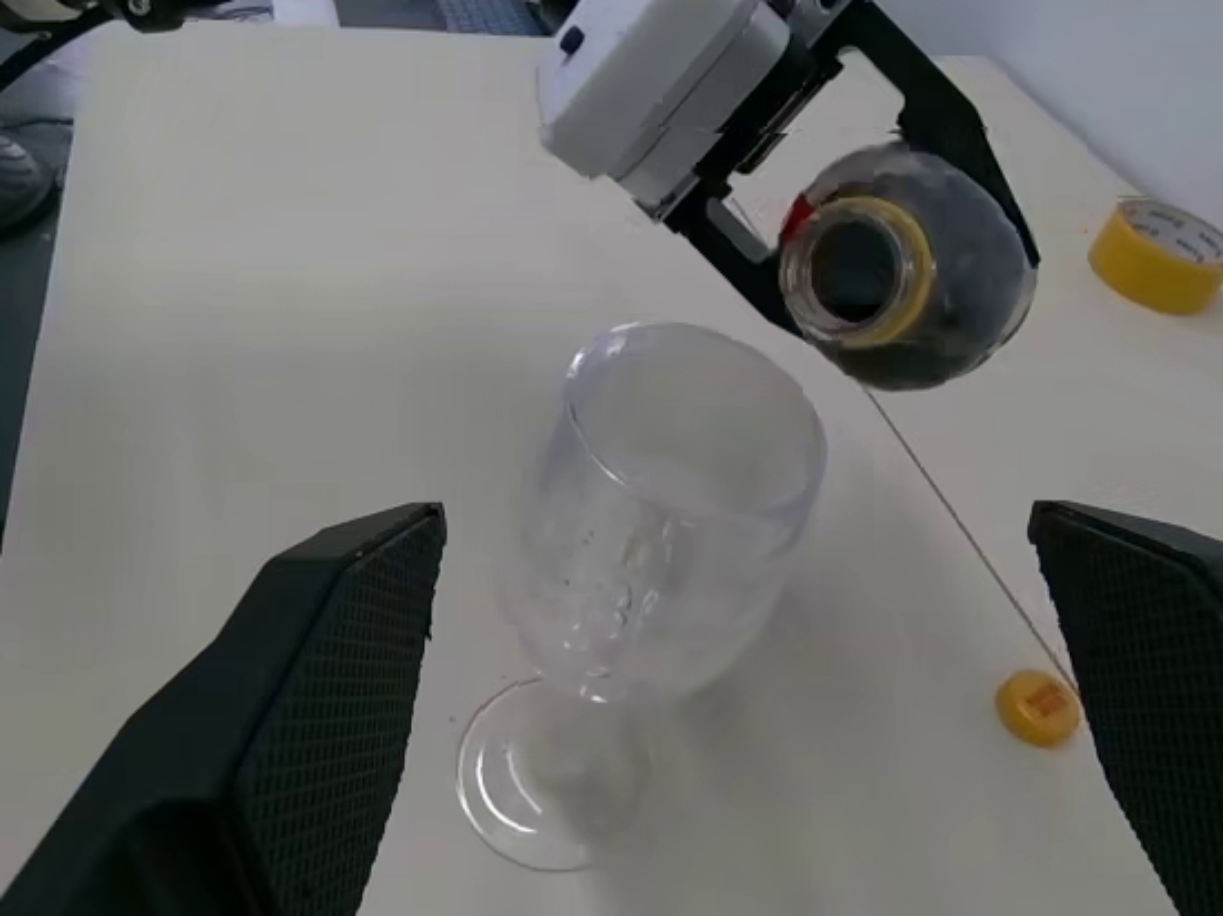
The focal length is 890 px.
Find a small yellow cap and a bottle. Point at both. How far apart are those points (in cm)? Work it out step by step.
Small yellow cap: at (1035, 708), depth ≈ 34.1 cm
Bottle: at (908, 283), depth ≈ 16.8 cm
Gap across the image ≈ 16.6 cm
Depth gap = 34.1 - 16.8 = 17.3 cm
Straight-line distance = sqrt(gap across the image^2 + depth gap^2) = sqrt(16.6^2 + 17.3^2) = 24.0 cm
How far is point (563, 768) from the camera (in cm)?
30.1
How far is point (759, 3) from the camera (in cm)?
17.0
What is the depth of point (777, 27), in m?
0.175
